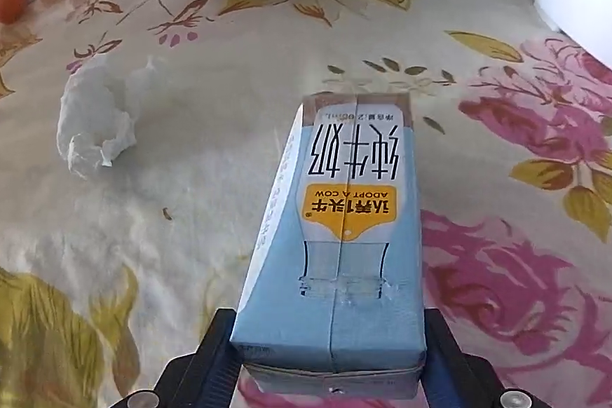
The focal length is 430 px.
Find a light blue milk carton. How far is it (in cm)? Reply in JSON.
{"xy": [329, 306], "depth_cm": 10.2}
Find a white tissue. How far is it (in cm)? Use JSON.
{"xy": [99, 107], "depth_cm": 18.7}
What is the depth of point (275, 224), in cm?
11.9
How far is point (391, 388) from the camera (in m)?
0.11
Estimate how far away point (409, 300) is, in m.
0.10
